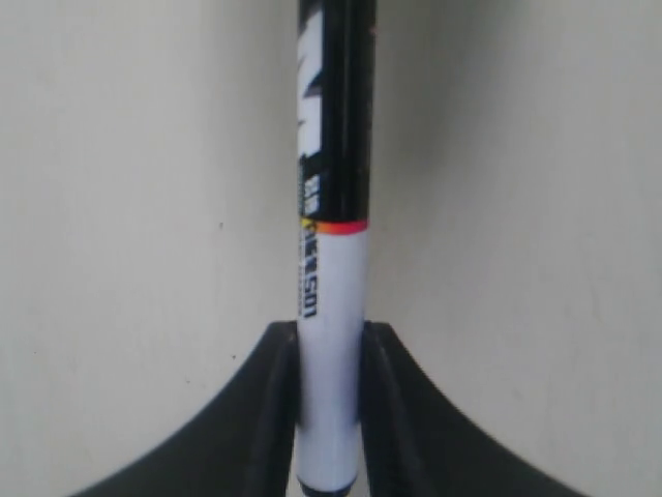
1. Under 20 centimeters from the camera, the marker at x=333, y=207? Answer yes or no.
yes
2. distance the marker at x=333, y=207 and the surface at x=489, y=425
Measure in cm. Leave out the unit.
8.4
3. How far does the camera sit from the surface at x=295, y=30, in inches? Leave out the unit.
5.2
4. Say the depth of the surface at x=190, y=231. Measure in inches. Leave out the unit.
6.6
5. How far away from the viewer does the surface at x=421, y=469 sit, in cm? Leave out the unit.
6.4
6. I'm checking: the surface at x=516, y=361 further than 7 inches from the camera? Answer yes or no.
no
